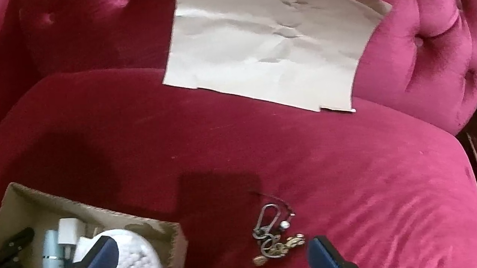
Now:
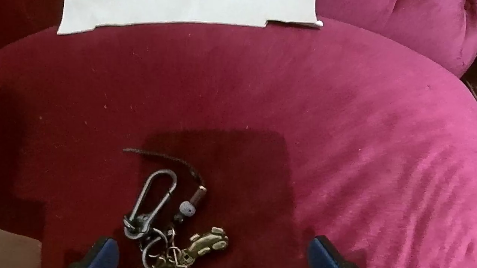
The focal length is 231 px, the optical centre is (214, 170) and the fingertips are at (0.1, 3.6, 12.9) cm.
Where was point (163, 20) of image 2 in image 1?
[252, 95]
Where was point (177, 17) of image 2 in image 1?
[261, 95]
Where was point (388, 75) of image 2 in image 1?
[395, 145]
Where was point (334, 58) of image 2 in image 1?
[360, 135]
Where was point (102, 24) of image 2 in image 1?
[203, 86]
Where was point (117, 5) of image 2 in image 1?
[216, 73]
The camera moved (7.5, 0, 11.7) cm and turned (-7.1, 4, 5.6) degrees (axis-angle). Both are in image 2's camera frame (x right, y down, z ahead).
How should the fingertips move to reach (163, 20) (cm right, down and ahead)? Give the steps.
Match in image 1: (252, 95)
Lens distortion: too large to triangulate
Estimated depth: about 19.9 cm
Right of the camera: about -5.3 cm
Down from the camera: about -15.7 cm
Offset = (right, down, depth) - fingertips = (-5.3, -15.7, 19.9) - (0.1, 3.6, 12.9) = (-5.4, -19.3, 7.0) cm
If I closed now, would that point be between the fingertips? no
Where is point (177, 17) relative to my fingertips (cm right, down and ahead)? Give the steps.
Match in image 1: (261, 95)
Lens distortion: too large to triangulate
Estimated depth: about 19.8 cm
Right of the camera: about -3.9 cm
Down from the camera: about -15.9 cm
Offset = (right, down, depth) - fingertips = (-3.9, -15.9, 19.8) - (0.1, 3.6, 12.9) = (-4.0, -19.5, 6.9) cm
If I closed now, would that point be between the fingertips? no
